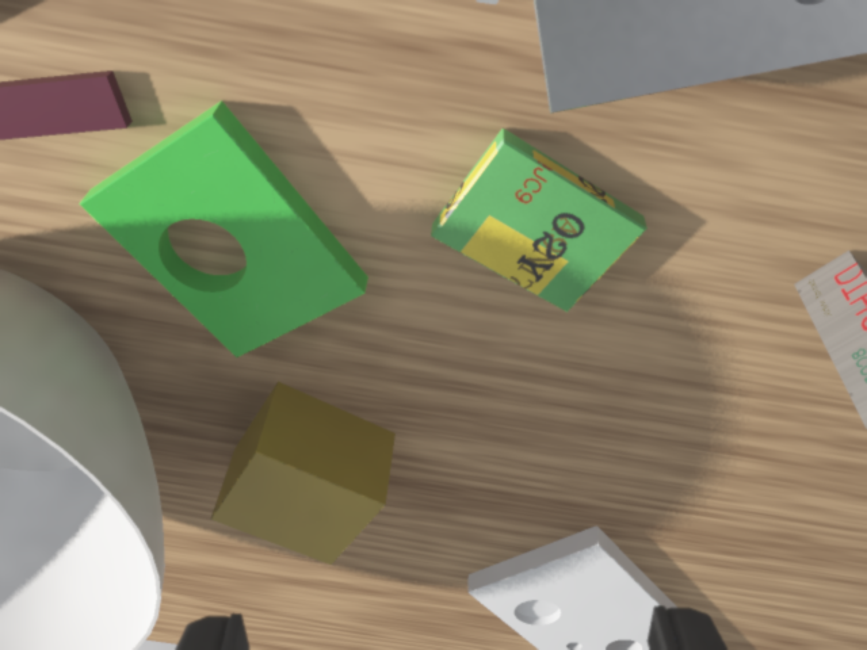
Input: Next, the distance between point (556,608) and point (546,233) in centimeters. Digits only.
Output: 24
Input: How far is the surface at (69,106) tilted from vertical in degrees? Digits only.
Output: 90
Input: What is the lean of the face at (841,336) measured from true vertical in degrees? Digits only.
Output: 0
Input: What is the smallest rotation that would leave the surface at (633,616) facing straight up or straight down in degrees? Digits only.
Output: 0
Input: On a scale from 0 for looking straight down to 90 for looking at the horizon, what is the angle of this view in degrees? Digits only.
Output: 39
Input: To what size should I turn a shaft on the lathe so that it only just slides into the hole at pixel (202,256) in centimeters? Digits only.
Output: 3
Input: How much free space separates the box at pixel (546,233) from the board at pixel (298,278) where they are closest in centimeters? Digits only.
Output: 3
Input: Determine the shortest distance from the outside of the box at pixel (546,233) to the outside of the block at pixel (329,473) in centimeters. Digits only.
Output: 10
